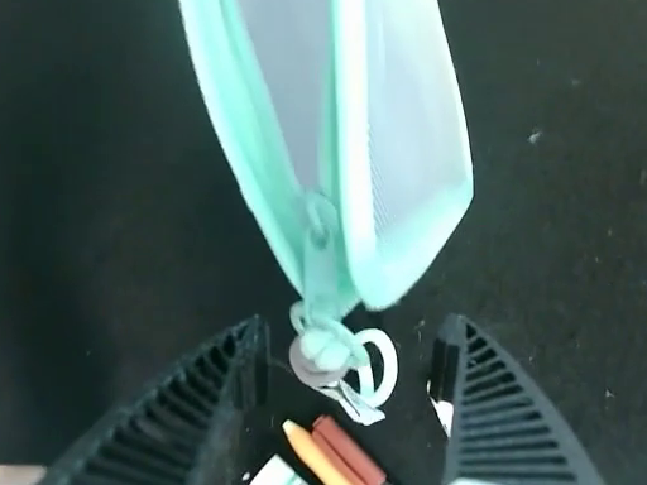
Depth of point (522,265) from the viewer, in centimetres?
30.9 centimetres
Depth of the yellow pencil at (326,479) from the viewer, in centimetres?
25.7 centimetres
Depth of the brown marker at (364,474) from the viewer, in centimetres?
25.9 centimetres
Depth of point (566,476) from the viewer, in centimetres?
8.5 centimetres
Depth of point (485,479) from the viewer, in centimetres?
8.5 centimetres
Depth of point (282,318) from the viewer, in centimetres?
29.4 centimetres
